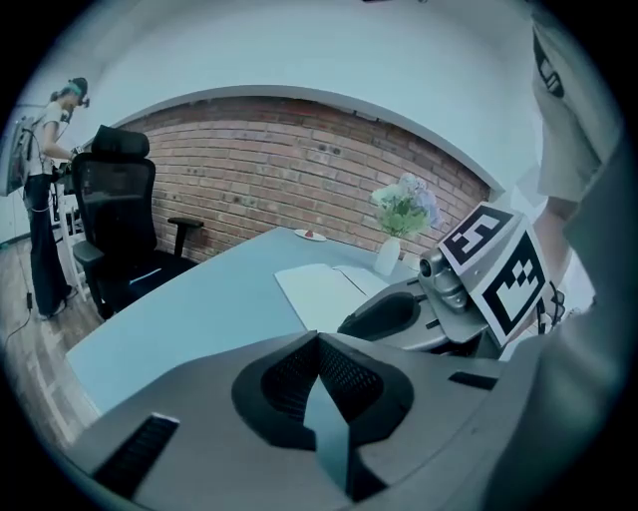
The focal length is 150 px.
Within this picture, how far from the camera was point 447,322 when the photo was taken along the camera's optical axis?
0.287 ft

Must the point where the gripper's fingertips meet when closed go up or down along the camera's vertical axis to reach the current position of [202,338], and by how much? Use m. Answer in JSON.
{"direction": "down", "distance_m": 0.038}

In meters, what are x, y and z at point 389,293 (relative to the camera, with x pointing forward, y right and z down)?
(0.158, 0.079, 0.045)

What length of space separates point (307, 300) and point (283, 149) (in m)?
0.736

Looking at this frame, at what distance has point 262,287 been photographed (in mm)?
240

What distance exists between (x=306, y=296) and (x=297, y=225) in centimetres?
55.9

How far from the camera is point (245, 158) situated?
65.3 cm

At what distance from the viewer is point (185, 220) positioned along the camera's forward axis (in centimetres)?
66.2

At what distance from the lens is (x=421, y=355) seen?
0.181 ft

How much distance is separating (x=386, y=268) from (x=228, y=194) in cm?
83.4

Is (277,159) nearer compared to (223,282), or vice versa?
(223,282)

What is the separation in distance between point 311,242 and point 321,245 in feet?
0.141

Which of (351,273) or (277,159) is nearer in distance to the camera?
(351,273)

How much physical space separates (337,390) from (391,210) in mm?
435

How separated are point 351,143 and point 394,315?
777 mm

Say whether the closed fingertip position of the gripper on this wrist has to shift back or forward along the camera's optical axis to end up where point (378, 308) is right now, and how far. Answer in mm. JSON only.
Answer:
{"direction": "forward", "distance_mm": 47}

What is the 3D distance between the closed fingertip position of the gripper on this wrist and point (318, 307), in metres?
0.120

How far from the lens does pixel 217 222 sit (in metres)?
0.753

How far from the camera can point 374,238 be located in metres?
0.760

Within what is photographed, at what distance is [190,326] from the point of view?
0.130 m

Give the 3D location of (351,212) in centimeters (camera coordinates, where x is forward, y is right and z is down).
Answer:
(72.5, 16.0, -21.1)

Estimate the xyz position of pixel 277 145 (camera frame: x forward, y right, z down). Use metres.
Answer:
(0.635, -0.207, -0.543)

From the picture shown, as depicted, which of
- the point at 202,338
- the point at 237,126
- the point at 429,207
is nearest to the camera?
the point at 202,338

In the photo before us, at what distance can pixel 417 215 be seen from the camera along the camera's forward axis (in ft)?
1.180

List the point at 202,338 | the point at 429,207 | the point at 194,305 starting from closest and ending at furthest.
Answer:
the point at 202,338
the point at 194,305
the point at 429,207

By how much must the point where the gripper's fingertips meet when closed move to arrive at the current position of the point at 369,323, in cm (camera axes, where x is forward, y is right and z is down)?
(4.7, 4.9, 2.6)

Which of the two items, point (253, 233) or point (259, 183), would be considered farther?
point (253, 233)
